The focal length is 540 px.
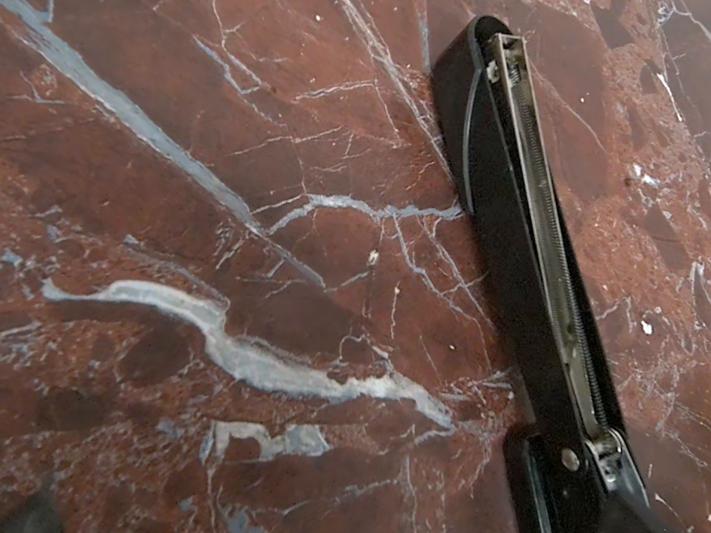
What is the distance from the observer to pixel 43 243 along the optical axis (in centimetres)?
13.3

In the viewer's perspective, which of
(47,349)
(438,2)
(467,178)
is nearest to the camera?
(47,349)

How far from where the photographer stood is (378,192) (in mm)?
189

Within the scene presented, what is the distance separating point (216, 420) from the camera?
14.7 centimetres

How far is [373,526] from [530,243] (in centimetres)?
9.5

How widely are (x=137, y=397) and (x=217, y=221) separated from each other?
0.049 m

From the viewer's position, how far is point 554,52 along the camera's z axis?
0.257 metres

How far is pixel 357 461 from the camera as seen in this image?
0.166 metres

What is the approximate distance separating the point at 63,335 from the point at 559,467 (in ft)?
0.498

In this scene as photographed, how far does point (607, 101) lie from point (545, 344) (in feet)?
0.478

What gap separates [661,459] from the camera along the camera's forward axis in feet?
0.763

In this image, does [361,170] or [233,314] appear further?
[361,170]

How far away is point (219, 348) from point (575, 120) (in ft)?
0.632

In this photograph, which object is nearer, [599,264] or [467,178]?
[467,178]

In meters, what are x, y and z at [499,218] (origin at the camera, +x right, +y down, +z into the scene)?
(0.050, -0.016, 0.192)

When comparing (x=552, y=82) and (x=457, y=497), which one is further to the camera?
(x=552, y=82)

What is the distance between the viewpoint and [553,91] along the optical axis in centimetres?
25.0

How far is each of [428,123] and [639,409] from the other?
13.9 centimetres

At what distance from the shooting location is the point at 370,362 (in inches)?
6.86

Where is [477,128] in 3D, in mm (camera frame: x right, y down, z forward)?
(44, -47, 195)

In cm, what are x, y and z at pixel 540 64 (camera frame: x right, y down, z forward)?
(8.5, -8.9, 25.0)

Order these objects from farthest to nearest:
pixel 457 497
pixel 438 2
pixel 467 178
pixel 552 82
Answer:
pixel 552 82 > pixel 438 2 > pixel 467 178 > pixel 457 497

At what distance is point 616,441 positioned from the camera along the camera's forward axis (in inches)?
7.18
